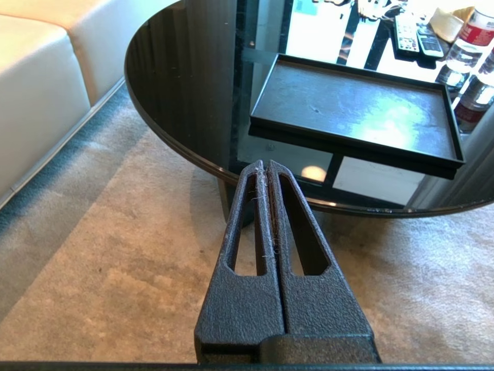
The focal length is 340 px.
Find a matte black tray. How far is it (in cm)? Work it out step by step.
Location: (360, 114)
Endpoints: (261, 91), (458, 134)
Span in pixels = √((458 - 261)² + (134 - 91)²) = 202 px
Physical span ≈ 36.0 cm
Distance = focal length × physical span / span in pixels = 340 × 36.0 / 202 = 60.6 cm
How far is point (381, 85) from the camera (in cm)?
69.0
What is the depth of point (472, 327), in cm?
80.4
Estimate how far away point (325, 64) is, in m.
0.722
